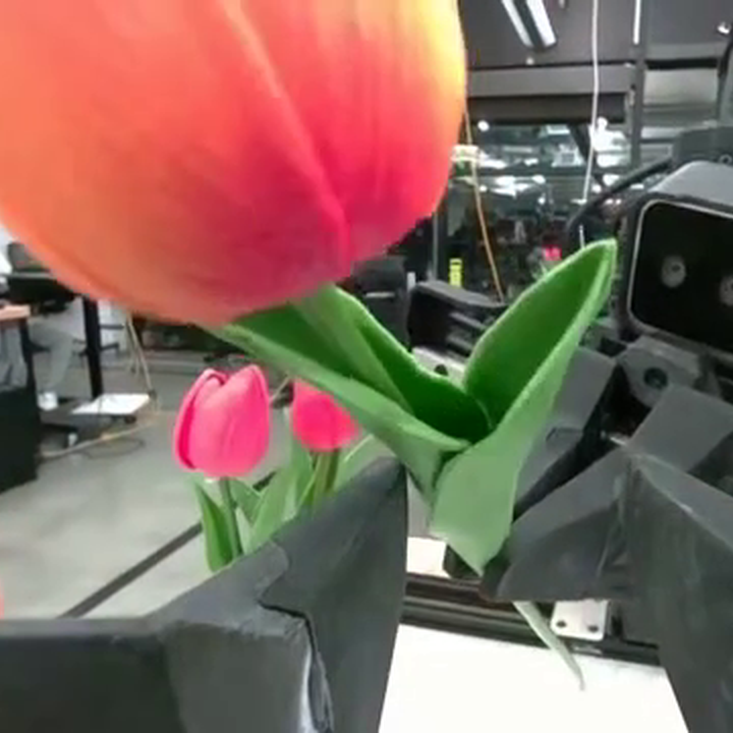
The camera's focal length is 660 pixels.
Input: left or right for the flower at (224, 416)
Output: left
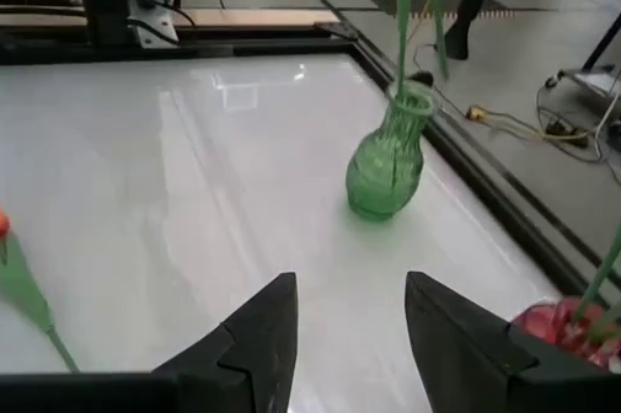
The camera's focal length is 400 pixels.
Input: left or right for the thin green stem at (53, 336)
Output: left
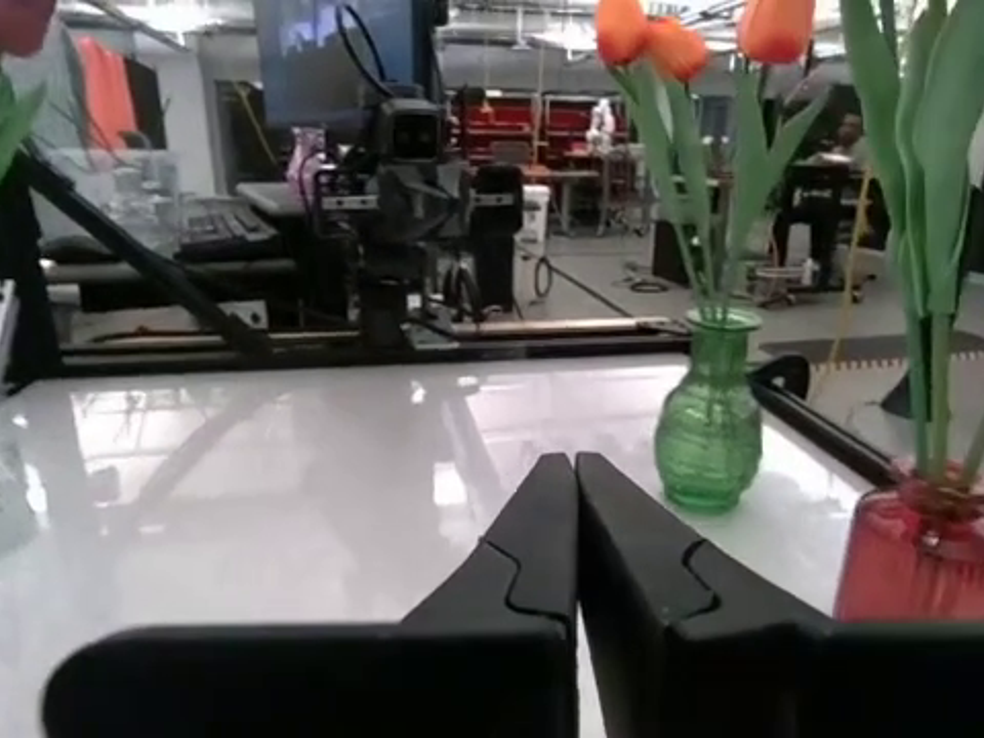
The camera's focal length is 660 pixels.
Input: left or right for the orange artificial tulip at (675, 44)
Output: right
